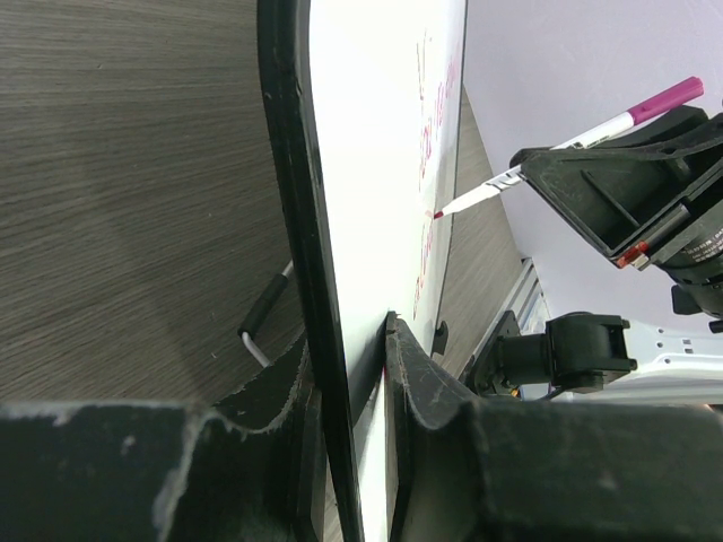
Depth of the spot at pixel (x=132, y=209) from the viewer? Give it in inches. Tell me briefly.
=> From where the picture was taken, the spot at pixel (x=132, y=209) is about 9.1 inches away.
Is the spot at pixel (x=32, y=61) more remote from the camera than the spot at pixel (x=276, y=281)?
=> nope
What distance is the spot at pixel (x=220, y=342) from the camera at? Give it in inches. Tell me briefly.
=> The spot at pixel (x=220, y=342) has a depth from the camera of 10.1 inches.
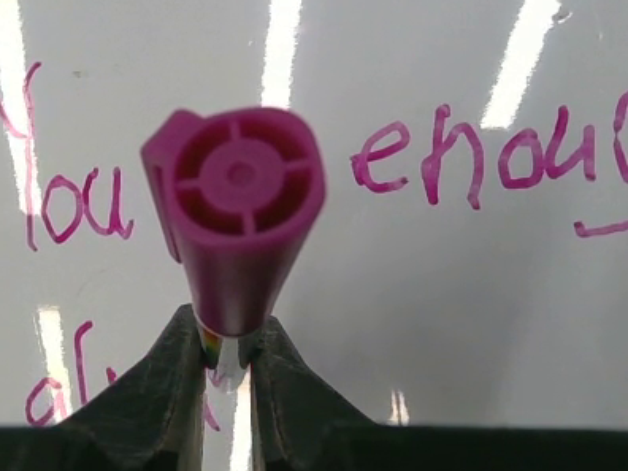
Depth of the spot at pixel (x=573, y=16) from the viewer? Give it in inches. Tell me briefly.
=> From where the picture was taken, the spot at pixel (x=573, y=16) is about 6.7 inches away.
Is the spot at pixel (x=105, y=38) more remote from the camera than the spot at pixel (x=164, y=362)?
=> yep
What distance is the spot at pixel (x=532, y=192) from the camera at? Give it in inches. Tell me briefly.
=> The spot at pixel (x=532, y=192) has a depth from the camera of 6.9 inches.
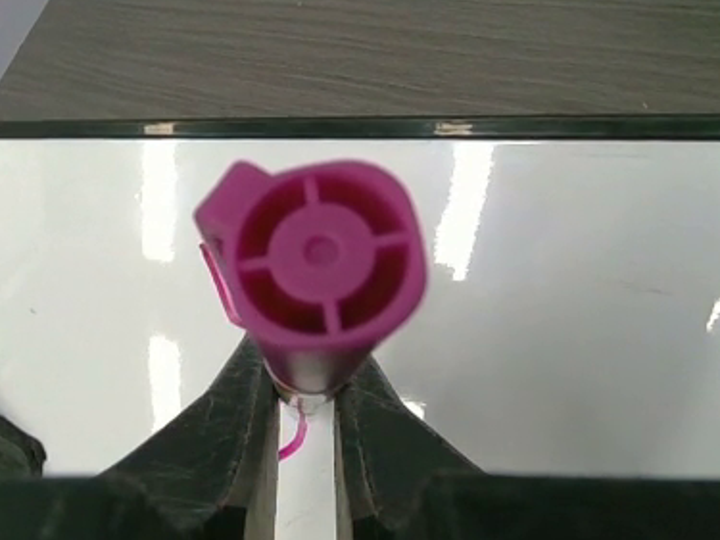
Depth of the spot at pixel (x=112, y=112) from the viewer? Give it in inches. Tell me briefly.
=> From where the picture was taken, the spot at pixel (x=112, y=112) is about 21.3 inches away.
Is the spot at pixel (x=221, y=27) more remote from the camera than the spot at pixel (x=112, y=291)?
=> yep
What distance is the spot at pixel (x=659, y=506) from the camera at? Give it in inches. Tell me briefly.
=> The spot at pixel (x=659, y=506) has a depth from the camera of 1.4 inches.
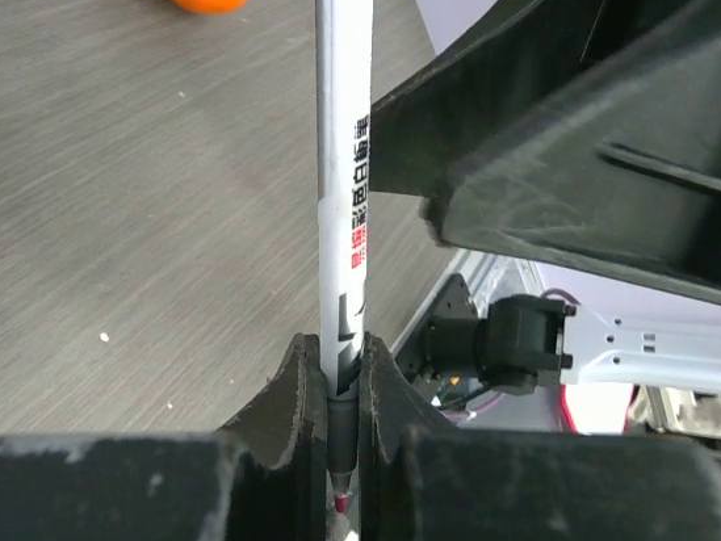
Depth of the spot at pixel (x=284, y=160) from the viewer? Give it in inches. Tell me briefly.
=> From where the picture was taken, the spot at pixel (x=284, y=160) is about 16.8 inches away.
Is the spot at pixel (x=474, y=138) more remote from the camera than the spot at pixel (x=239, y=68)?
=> nope
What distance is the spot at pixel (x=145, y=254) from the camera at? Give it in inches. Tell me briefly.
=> The spot at pixel (x=145, y=254) has a depth from the camera of 12.8 inches.
